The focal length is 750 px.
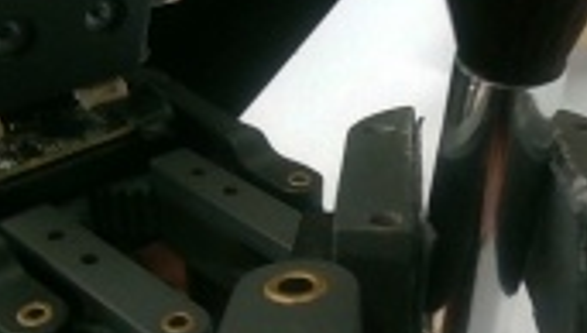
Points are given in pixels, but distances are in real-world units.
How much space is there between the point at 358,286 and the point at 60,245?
0.07 metres

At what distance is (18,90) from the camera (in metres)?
0.15

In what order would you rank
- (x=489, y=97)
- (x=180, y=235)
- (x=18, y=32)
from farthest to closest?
1. (x=180, y=235)
2. (x=18, y=32)
3. (x=489, y=97)

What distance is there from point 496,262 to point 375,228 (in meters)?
0.02

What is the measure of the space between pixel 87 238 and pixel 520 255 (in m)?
0.08

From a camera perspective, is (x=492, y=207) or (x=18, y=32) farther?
(x=18, y=32)

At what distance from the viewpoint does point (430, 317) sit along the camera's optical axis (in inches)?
3.67

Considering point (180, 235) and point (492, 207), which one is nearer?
point (492, 207)

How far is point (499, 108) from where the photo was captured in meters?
0.08

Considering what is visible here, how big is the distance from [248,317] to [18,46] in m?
0.09

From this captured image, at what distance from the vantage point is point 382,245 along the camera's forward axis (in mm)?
78

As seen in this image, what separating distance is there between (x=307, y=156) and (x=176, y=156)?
0.877ft

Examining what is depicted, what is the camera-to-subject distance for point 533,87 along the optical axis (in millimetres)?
78

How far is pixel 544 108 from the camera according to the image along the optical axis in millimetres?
80

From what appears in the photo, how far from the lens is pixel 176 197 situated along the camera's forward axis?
156mm

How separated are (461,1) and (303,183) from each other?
0.303ft

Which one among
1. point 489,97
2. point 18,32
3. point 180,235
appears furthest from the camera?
point 180,235

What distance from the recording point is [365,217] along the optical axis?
0.267 ft

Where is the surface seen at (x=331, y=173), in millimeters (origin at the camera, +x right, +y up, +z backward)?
(21, -4, -397)

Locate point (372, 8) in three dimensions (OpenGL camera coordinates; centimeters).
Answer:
(5.3, 10.2, -48.6)

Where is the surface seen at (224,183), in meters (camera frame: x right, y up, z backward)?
(-0.013, -0.004, -0.156)

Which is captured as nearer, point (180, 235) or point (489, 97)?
point (489, 97)

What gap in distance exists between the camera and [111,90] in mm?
165
